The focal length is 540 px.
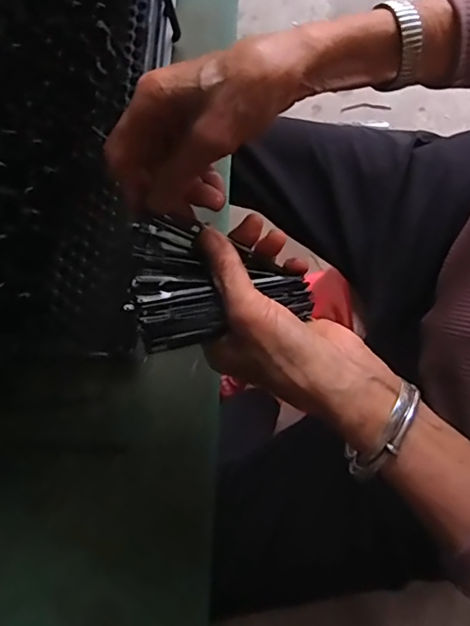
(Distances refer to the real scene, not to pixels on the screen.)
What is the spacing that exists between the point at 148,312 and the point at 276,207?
0.330 metres

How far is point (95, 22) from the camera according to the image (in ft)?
1.222

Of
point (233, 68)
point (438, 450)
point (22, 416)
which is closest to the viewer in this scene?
point (233, 68)

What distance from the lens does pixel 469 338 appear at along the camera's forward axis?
0.404 metres

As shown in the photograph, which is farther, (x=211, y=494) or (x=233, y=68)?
(x=211, y=494)

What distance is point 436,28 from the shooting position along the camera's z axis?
0.312m

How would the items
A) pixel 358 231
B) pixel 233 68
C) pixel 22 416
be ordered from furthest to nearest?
pixel 358 231
pixel 22 416
pixel 233 68

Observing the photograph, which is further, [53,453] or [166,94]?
[53,453]

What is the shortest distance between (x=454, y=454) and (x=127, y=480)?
265 mm

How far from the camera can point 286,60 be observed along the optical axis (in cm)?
27.9

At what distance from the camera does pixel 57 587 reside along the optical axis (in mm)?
475

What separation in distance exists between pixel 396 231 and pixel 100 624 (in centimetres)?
40.9

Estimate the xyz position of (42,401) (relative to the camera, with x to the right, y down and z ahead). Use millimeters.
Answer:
(-155, 66, 467)

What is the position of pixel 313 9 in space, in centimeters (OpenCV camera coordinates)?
(17.8, -68.6, 110.9)

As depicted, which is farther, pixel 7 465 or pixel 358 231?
pixel 358 231

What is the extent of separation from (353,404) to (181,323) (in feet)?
0.353

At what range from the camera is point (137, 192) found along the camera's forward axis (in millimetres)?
329

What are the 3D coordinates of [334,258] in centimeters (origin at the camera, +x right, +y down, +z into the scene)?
(10.8, -6.2, 57.8)

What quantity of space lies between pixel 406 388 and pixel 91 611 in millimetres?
314

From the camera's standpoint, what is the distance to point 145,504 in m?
0.477

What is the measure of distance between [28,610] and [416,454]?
336mm

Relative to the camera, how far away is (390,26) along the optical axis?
0.978ft

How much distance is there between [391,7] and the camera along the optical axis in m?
0.305
